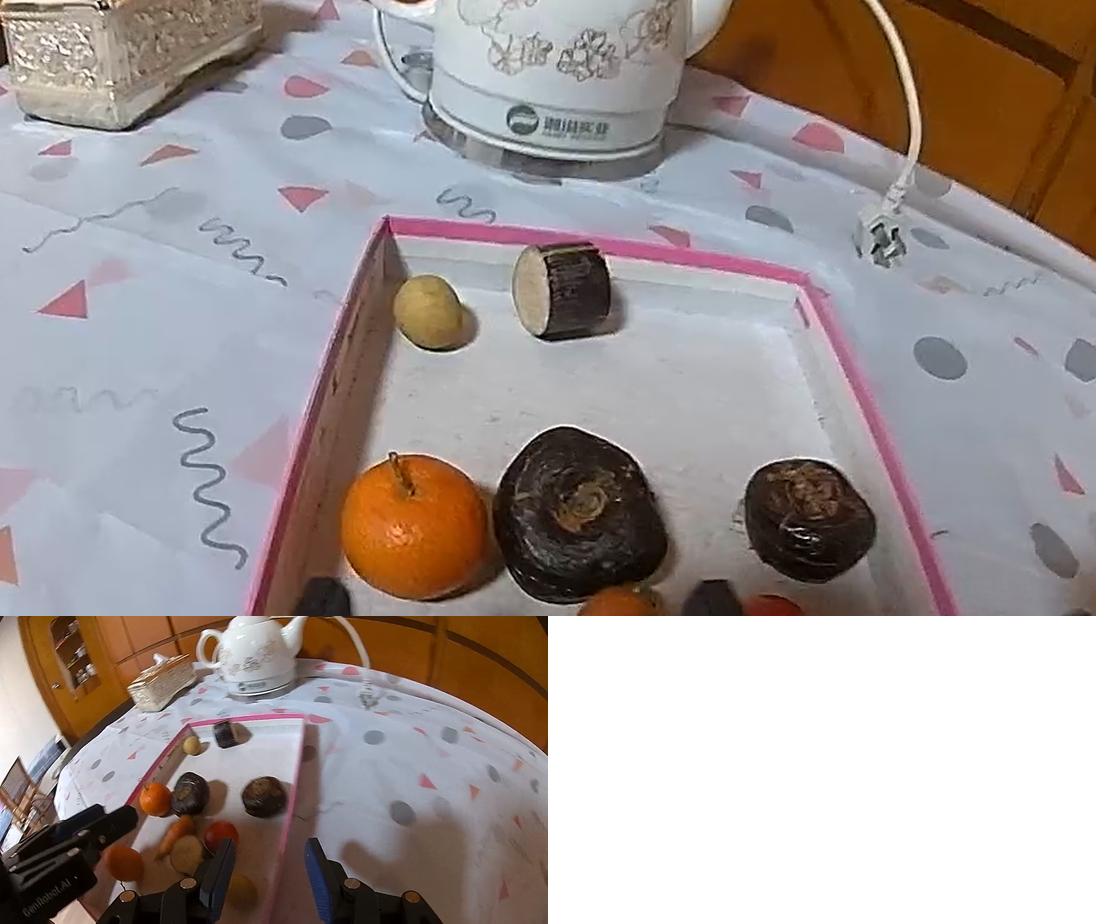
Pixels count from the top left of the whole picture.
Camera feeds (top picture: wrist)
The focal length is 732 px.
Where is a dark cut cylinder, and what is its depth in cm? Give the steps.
Position in the image: (563, 290)
Opposite edges: (512, 295), (613, 289)
Apparent span = √((613 − 512)² + (295 − 289)²) = 101 px
Actual span ≈ 4.0 cm
Distance from the camera = focal length × actual span ÷ apparent span = 732 × 4.0 ÷ 101 = 29.0 cm
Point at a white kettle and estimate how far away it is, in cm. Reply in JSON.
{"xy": [563, 29], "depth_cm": 33.2}
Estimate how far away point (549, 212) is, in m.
0.349
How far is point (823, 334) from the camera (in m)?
0.275
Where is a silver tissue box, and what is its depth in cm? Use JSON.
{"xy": [129, 29], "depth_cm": 34.8}
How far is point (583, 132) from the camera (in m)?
0.375
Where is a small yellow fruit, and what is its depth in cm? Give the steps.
Position in the image: (429, 310)
Opposite edges: (400, 284), (463, 347)
Apparent span = √((463 − 400)² + (347 − 284)²) = 89 px
Actual span ≈ 3.2 cm
Distance from the camera = focal length × actual span ÷ apparent span = 732 × 3.2 ÷ 89 = 26.3 cm
